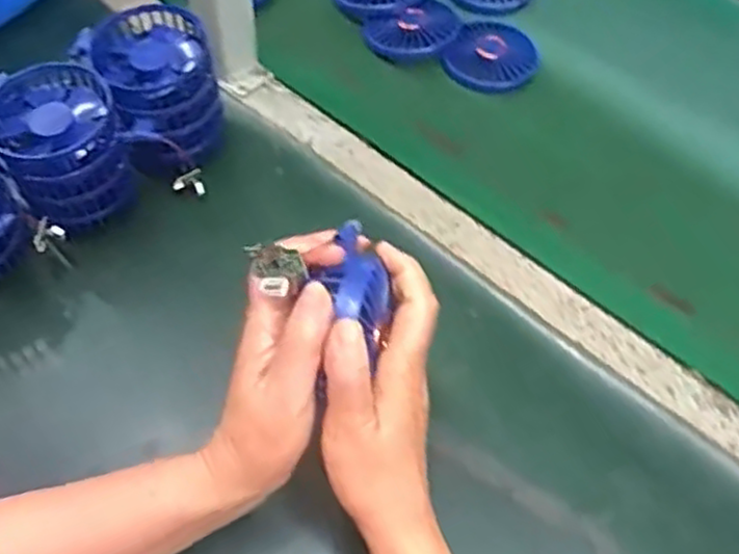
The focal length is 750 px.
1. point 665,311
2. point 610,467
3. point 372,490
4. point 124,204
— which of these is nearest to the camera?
point 372,490

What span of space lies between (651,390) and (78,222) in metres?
0.42

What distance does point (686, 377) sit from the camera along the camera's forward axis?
1.753ft

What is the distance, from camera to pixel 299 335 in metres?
0.37

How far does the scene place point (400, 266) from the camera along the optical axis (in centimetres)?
41.1

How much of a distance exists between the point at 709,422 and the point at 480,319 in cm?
16.1

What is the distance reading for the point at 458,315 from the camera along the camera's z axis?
534 mm

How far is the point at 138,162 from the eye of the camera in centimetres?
55.3

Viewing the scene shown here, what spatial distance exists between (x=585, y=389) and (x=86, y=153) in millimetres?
384

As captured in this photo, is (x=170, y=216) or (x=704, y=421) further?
(x=170, y=216)

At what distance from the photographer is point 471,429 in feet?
1.71

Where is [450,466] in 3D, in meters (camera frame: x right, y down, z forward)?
(0.054, 0.128, 0.513)

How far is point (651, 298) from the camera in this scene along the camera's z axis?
2.231 feet

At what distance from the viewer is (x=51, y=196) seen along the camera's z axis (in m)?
0.52

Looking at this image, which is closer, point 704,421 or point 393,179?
point 704,421

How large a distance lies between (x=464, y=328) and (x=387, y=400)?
0.538 ft

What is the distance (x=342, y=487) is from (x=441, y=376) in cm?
17.2

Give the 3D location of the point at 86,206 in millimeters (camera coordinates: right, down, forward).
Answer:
(-208, -52, 539)

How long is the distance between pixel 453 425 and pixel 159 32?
36.6 cm

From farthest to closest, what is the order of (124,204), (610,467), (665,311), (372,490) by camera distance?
(665,311), (124,204), (610,467), (372,490)

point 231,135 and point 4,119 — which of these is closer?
point 4,119

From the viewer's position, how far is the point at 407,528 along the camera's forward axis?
14.67 inches

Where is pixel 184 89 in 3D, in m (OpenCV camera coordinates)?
(-0.137, -0.138, 0.548)
